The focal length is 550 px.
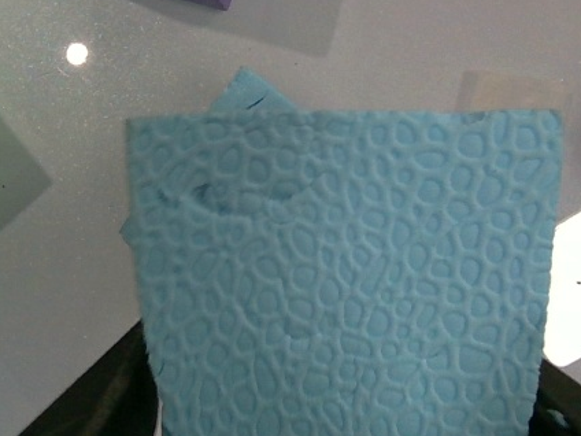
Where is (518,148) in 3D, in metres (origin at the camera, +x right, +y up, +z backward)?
(0.030, 0.009, -0.073)

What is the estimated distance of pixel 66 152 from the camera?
210 millimetres

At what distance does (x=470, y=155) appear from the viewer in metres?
0.073

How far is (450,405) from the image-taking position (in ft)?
0.249

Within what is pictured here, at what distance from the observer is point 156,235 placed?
2.91 inches

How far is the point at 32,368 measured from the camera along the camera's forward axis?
0.705ft

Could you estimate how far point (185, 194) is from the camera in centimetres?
7.4

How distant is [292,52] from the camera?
0.658ft

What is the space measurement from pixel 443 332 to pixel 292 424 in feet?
0.080

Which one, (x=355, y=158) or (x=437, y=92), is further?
(x=437, y=92)

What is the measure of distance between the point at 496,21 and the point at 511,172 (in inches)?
5.62

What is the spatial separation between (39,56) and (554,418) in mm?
211

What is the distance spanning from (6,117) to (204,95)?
82 millimetres

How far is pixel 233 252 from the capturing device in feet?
0.243

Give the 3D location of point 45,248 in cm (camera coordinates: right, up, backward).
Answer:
(-9.8, -1.2, -21.3)

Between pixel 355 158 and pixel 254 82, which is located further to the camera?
pixel 254 82

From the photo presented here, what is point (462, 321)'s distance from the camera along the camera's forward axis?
7.5cm

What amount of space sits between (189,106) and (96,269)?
0.073m

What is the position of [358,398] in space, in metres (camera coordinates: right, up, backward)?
(0.009, -0.025, -0.076)

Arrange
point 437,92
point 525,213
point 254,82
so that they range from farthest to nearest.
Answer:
1. point 437,92
2. point 254,82
3. point 525,213

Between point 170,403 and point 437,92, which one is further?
point 437,92

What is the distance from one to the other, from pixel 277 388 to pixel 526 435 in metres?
0.037

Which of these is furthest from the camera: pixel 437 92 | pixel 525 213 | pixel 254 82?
pixel 437 92
